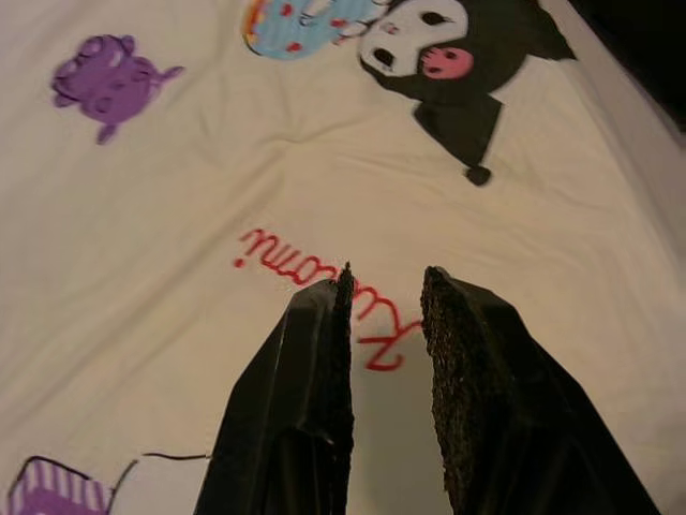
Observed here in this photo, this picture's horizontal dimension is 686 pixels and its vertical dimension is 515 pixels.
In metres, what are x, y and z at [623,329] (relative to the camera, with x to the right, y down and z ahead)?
(0.148, 0.040, 0.226)

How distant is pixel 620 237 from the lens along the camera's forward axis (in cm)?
24.1

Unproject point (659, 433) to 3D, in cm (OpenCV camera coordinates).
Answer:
(16.0, 9.1, 21.8)

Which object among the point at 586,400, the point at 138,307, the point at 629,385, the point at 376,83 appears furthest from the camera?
the point at 376,83

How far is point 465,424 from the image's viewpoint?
7.6 centimetres

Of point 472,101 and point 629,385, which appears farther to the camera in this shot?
point 472,101

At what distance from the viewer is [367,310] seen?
0.24 meters

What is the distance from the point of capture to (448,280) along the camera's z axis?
10.0 centimetres

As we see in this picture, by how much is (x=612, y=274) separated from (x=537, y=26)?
0.608 ft

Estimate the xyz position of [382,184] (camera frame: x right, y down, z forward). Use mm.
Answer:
(25, -44, 275)

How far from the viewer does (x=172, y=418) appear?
0.762ft

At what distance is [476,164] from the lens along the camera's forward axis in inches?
10.65

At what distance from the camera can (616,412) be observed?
0.714 ft

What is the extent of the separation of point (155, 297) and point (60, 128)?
166 millimetres

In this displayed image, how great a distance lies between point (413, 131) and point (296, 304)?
0.748 feet

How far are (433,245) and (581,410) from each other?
0.629 ft

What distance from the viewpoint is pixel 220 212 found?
0.28m

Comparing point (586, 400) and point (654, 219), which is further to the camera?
point (654, 219)

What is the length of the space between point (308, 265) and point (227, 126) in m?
0.13

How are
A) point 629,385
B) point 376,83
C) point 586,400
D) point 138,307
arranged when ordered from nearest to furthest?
point 586,400, point 629,385, point 138,307, point 376,83

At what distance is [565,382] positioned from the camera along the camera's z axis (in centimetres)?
6.7

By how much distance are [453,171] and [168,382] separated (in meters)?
0.21
